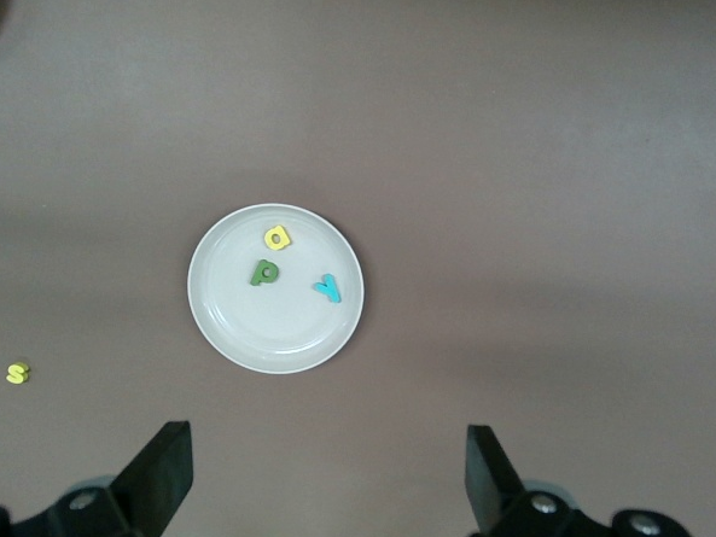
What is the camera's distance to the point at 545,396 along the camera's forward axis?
0.571 m

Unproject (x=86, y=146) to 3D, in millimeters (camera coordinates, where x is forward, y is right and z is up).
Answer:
(525, -306, 138)

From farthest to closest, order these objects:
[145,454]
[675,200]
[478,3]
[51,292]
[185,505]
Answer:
[185,505], [51,292], [675,200], [478,3], [145,454]

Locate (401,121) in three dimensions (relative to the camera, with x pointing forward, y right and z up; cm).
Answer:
(51.2, 4.8, 16.2)

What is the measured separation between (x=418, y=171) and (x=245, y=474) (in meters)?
0.439

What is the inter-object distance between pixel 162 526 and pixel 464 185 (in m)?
0.463

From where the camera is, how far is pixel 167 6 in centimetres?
49.4

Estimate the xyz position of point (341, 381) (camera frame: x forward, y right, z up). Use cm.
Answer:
(57.5, -2.1, -13.9)

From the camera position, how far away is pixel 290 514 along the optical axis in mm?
615

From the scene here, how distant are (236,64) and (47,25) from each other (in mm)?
206

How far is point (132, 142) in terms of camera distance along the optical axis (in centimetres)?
52.3

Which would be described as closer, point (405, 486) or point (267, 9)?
point (267, 9)

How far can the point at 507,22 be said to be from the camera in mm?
489

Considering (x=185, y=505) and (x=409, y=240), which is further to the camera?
(x=185, y=505)

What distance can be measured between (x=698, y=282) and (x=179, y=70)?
25.20 inches

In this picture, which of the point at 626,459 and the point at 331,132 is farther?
the point at 626,459

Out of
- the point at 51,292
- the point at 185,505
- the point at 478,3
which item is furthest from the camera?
the point at 185,505

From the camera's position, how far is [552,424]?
1.897 ft

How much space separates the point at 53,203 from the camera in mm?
538

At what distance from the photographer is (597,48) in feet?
1.616

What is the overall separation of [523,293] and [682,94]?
10.87 inches

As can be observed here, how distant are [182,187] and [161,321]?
0.164m

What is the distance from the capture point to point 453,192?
52.6 cm
